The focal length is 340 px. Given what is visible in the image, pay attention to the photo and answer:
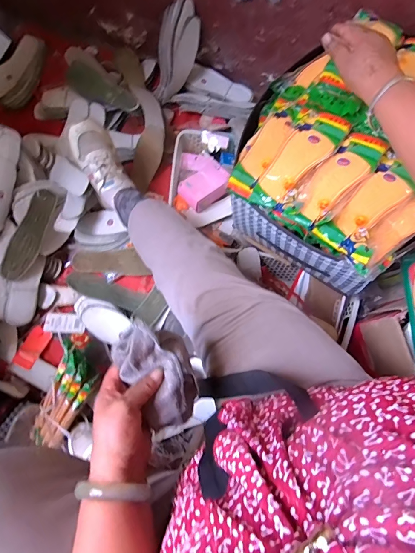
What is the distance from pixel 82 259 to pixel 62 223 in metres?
0.099

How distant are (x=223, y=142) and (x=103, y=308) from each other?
494 millimetres

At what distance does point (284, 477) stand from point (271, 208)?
15.61 inches

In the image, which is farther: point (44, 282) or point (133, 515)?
point (44, 282)

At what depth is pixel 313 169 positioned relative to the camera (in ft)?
1.724

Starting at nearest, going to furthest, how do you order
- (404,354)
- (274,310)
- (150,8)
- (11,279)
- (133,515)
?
(133,515), (274,310), (404,354), (11,279), (150,8)

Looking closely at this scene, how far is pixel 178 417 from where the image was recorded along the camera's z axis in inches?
15.50

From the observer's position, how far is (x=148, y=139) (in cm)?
86.8

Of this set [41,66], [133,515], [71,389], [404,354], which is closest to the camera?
[133,515]

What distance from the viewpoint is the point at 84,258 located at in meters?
0.838

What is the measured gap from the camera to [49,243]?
79.7cm

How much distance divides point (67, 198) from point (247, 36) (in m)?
0.615

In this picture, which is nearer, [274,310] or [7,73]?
[274,310]

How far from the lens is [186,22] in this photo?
83.3 centimetres

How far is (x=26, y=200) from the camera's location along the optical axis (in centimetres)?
79.9

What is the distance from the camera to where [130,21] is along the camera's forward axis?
0.931 meters

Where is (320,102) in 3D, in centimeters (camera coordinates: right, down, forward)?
(18.3, -28.1, 54.7)

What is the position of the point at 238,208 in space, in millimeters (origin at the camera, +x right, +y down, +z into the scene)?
(57, -126, 628)

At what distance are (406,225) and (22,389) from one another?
814 millimetres

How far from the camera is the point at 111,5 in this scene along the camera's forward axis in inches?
35.76

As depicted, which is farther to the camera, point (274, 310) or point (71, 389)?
point (71, 389)

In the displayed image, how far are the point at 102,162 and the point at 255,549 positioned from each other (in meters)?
0.731

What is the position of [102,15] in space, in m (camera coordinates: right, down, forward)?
(-0.290, -0.723, 0.938)
